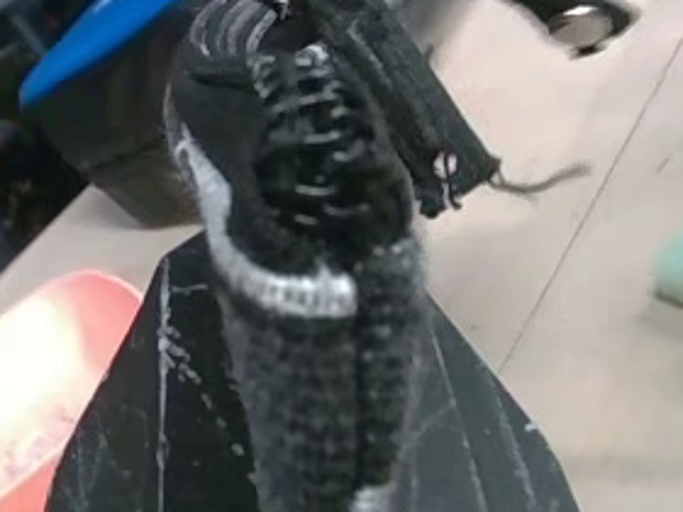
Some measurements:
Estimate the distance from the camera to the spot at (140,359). It's about 0.073 m away.
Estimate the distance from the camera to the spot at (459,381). It's about 0.073 m away.
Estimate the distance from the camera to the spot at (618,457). It's about 0.253 m away.
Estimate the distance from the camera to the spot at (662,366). It's about 0.268 m away.
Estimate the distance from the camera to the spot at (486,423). It's about 0.072 m away.
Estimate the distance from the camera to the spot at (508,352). It's about 0.305 m away.
